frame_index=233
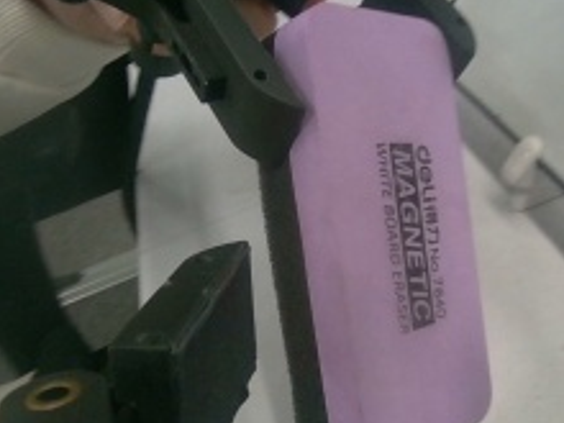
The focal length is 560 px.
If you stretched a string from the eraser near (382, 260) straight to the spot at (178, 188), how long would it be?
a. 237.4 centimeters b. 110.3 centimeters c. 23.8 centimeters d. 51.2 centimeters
c
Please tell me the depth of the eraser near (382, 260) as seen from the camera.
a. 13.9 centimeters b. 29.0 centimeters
a
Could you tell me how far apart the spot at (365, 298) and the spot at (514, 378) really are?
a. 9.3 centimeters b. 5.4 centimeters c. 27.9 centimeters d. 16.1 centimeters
a
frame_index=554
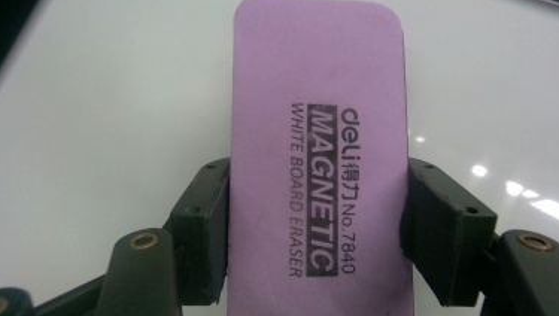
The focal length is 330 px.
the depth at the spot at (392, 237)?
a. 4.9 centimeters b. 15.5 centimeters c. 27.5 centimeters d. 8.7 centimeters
d
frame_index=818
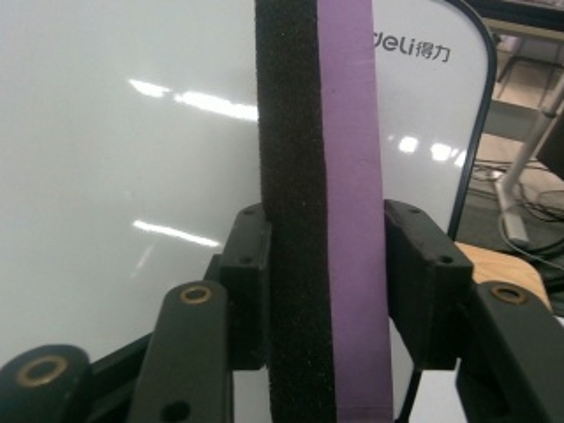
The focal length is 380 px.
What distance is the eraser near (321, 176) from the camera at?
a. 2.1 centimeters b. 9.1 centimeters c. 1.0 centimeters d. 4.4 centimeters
b
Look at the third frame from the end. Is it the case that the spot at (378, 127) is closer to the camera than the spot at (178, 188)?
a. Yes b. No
a
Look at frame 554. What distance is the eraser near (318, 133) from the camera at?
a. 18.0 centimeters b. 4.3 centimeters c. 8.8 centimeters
c
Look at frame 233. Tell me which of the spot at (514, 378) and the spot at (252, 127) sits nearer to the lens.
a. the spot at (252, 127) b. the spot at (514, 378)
a
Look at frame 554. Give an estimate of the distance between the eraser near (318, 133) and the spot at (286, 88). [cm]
1.5 centimeters
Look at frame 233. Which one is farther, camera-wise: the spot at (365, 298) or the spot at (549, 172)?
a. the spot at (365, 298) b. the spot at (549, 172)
b
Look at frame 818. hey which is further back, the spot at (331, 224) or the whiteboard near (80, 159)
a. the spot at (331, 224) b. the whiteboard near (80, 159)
b
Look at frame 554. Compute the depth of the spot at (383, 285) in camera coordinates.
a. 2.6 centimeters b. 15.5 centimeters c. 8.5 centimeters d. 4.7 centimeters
c
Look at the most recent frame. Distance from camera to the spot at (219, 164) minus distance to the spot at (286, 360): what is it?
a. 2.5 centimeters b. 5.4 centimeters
b
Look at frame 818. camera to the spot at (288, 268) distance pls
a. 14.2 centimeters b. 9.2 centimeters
b
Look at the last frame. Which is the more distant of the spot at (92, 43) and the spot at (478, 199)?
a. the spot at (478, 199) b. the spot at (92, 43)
a
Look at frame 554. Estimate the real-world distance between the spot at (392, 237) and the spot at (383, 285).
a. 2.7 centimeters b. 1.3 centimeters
b
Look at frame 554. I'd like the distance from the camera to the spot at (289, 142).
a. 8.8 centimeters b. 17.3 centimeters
a
